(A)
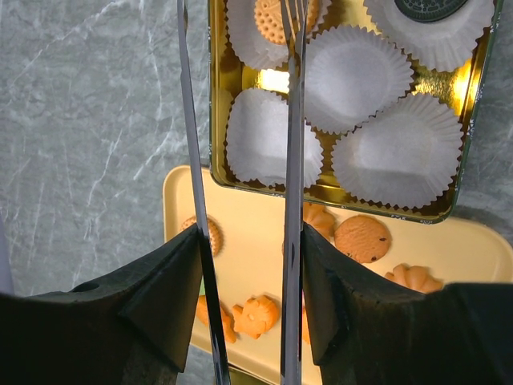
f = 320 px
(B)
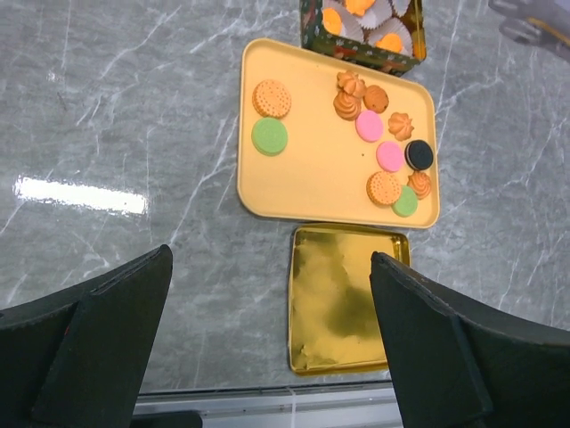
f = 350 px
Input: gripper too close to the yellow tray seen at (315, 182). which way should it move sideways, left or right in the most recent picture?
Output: left
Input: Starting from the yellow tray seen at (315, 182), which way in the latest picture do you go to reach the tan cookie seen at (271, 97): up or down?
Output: up
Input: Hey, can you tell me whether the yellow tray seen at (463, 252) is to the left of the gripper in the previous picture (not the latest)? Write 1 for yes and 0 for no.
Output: 0
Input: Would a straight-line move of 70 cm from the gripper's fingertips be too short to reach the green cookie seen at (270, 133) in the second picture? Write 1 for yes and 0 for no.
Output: 0
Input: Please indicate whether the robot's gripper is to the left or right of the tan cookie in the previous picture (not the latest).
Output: left
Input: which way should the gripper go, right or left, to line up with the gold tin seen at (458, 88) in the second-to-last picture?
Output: right
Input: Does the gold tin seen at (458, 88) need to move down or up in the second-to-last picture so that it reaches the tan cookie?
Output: down
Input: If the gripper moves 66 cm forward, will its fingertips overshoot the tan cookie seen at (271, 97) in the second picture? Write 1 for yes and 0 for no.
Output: 1
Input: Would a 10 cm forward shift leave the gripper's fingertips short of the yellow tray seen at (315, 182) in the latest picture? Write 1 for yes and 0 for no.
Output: 1
